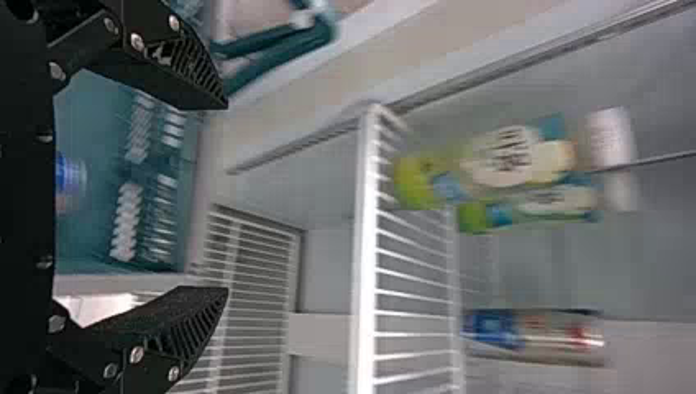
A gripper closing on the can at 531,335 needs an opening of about 0.050 m.
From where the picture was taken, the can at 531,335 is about 0.345 m away.
